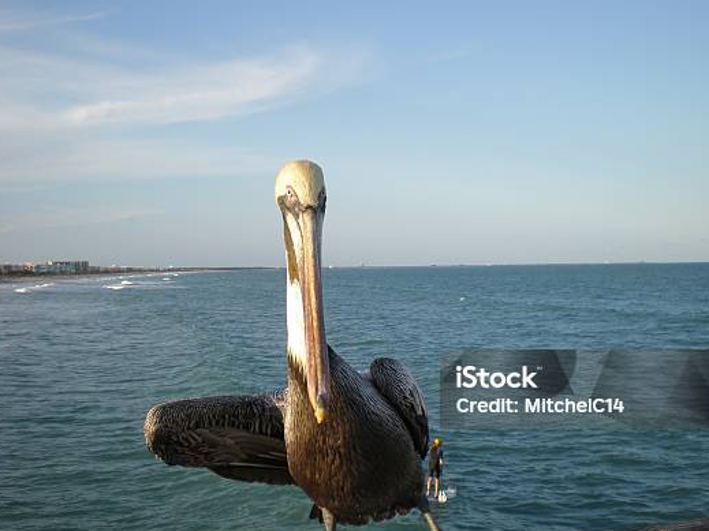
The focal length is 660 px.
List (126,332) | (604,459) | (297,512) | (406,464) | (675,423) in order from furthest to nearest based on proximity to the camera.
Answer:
(126,332), (675,423), (604,459), (297,512), (406,464)

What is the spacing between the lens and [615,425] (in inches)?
716

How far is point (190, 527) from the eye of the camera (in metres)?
10.2

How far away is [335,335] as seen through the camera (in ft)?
123

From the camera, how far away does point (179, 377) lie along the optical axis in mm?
21322

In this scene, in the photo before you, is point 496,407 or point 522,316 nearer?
point 496,407

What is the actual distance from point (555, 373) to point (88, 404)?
18.2 meters

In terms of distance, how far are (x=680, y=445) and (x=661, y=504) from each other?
469 centimetres

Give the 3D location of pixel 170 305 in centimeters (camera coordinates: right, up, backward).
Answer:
(-1815, -392, -6489)

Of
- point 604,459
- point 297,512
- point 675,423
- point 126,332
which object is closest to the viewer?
point 297,512

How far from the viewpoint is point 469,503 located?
38.5 feet

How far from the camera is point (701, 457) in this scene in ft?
49.5

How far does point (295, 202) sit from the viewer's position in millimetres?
2900

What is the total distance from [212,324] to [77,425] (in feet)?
88.7

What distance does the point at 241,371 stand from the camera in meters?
22.0

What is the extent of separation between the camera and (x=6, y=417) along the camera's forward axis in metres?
16.8

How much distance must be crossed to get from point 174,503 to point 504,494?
6.01m

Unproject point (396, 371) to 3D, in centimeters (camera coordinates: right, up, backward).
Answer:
(25, -63, -384)

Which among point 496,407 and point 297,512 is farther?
point 496,407

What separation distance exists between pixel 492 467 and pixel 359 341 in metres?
20.6

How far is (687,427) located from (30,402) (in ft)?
60.3

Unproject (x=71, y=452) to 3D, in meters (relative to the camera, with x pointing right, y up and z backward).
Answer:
(-5.88, -3.90, -13.65)

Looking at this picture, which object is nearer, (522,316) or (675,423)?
(675,423)
